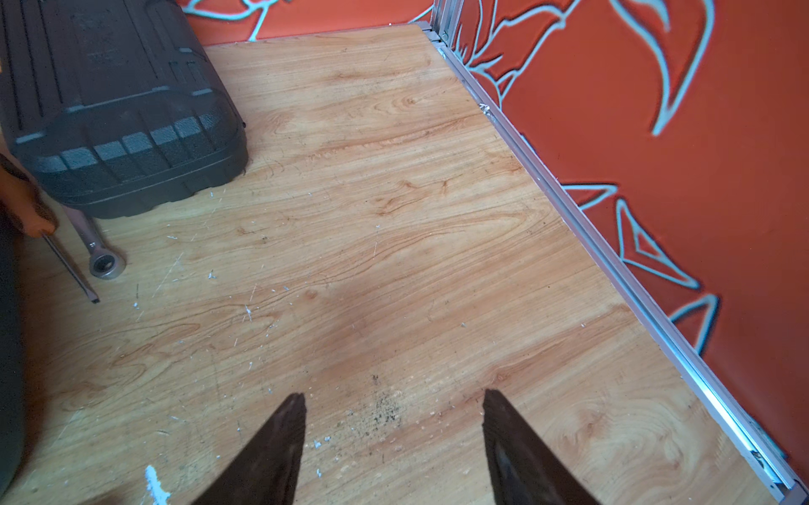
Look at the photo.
If the gripper moves 26 centimetres in the direction it points, is it still short of the small wrench located at [108, 264], or not? Yes or no?
Answer: No
Say whether the arm needs to shift left or right to align with the small wrench located at [108, 264].
Answer: left
